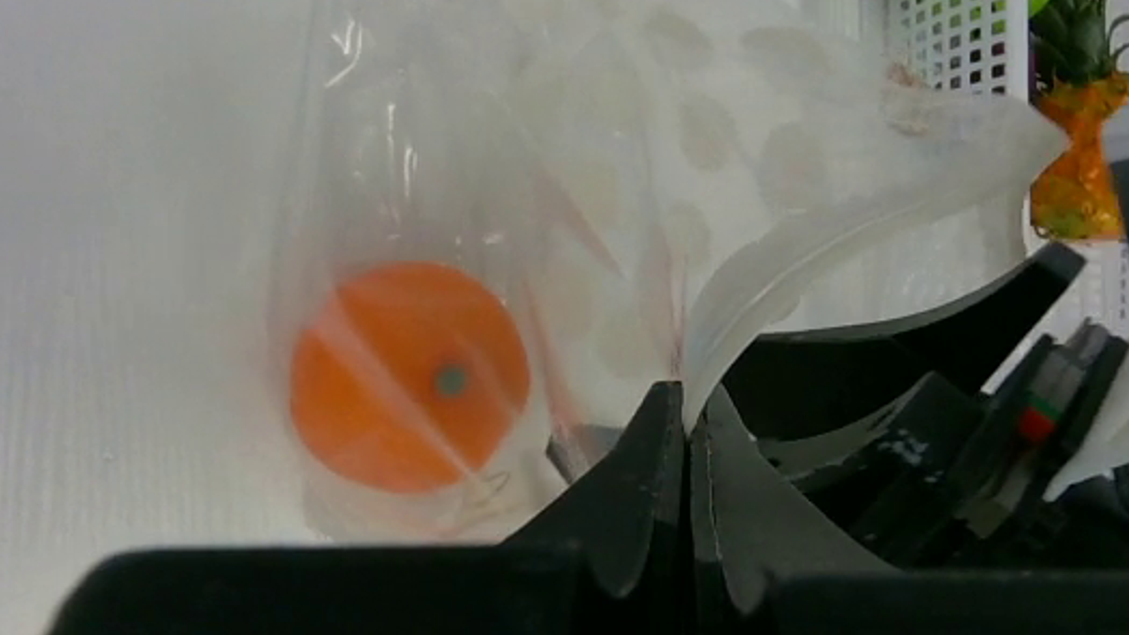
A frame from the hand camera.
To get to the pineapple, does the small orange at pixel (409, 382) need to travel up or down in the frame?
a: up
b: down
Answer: a
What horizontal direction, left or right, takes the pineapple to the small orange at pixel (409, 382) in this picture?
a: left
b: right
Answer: a
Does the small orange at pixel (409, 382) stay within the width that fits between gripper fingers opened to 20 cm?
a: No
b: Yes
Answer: b
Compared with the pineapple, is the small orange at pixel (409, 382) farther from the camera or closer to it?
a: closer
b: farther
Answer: a
